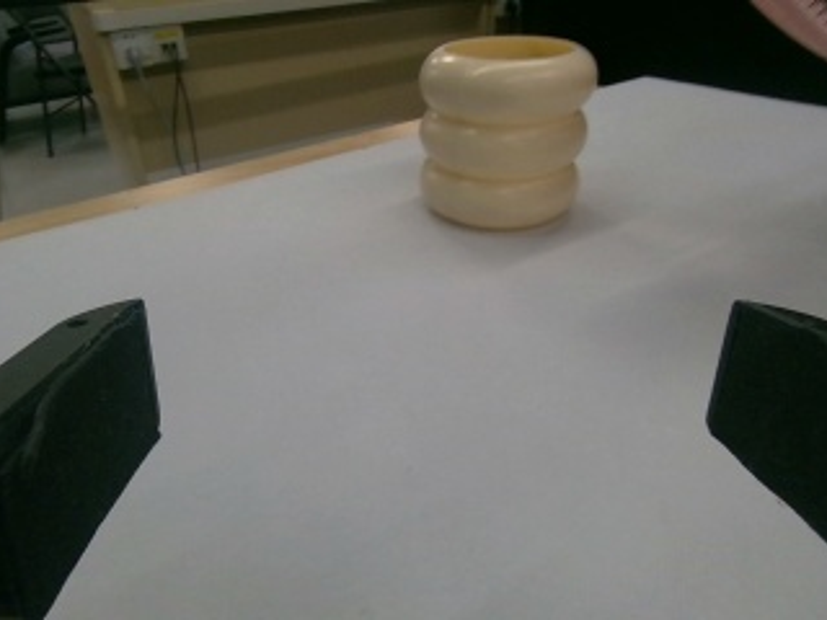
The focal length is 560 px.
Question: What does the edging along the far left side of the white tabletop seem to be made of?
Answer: Light-coloured wood

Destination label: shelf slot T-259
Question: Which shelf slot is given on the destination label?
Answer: The label gives shelf slot T-259.

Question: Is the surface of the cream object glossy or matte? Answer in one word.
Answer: Glossy

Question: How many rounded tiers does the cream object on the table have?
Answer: The cream object has three rounded tiers.

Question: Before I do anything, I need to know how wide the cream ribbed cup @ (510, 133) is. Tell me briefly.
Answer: About 3.8 in across.

